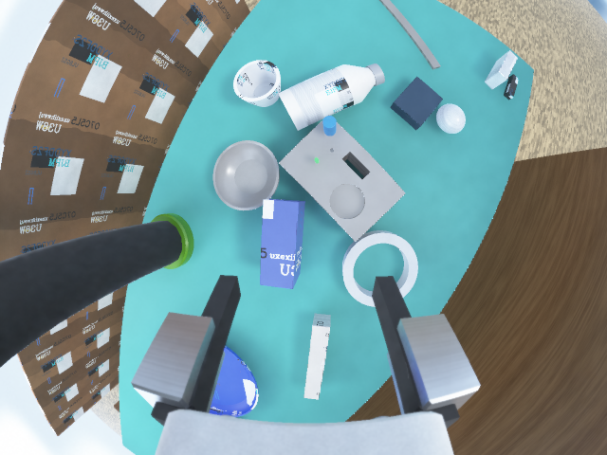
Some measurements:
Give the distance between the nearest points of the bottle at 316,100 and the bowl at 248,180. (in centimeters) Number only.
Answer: 4
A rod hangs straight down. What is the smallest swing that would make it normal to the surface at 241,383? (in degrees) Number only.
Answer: 0
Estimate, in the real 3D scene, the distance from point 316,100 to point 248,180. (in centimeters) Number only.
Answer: 14
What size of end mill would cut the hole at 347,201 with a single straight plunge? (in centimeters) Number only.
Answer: 4
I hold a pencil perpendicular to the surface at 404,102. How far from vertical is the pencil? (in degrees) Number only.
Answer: 1
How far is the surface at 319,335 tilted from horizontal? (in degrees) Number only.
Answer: 0
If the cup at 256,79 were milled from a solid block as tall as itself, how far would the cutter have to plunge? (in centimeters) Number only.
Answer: 4
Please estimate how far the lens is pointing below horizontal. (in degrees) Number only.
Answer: 80
